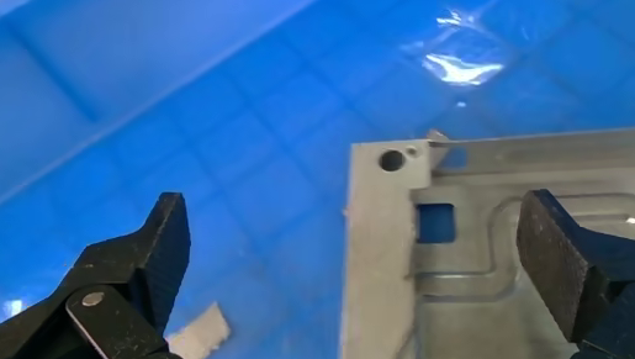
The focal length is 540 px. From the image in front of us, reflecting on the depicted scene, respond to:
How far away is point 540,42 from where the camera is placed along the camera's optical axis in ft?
0.822

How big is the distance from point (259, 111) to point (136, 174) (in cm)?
6.8

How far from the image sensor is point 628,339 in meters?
0.091

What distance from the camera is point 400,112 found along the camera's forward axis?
0.245 metres

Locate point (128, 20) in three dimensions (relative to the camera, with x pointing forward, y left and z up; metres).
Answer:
(0.250, 0.089, 0.075)

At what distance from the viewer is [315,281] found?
0.694 feet

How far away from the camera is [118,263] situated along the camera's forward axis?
0.122 meters

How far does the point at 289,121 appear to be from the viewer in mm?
258

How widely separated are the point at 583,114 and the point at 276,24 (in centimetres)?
16.4

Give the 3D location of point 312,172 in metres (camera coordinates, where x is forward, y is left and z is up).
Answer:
(0.240, 0.002, 0.003)

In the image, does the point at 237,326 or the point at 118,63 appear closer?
the point at 237,326

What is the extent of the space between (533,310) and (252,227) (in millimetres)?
116

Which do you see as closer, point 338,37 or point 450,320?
point 450,320

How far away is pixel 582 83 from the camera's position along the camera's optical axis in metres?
0.231

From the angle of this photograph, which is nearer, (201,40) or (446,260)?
(446,260)

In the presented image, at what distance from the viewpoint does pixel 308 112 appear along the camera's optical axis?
0.846 ft

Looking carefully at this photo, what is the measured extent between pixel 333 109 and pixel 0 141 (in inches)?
6.33

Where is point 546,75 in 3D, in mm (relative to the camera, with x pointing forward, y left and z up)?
(237, -102, 46)

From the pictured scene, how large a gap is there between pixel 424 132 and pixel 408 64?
4.2 cm

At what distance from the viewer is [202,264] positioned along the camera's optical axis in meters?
0.228

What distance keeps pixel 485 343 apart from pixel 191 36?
200 millimetres
